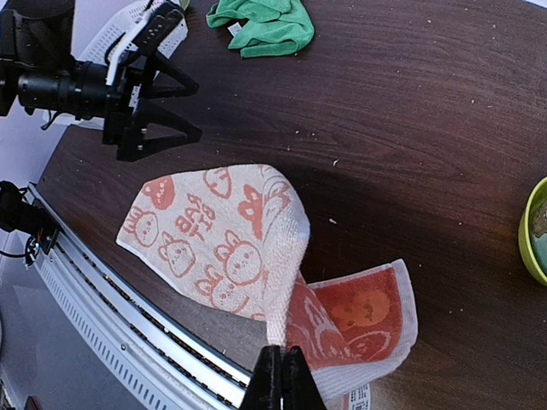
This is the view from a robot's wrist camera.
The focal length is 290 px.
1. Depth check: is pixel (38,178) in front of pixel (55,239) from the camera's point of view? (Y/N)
N.
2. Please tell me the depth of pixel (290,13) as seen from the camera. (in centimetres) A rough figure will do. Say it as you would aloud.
Forty-two centimetres.
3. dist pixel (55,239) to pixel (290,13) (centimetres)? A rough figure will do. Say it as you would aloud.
Sixty-one centimetres.
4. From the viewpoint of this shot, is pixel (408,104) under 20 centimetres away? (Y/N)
N.
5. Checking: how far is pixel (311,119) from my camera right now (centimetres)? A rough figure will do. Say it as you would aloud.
Thirty-five centimetres.
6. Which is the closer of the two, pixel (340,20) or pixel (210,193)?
Pixel (210,193).
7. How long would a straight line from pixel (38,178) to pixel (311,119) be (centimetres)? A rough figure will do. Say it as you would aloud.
Seventy-two centimetres.
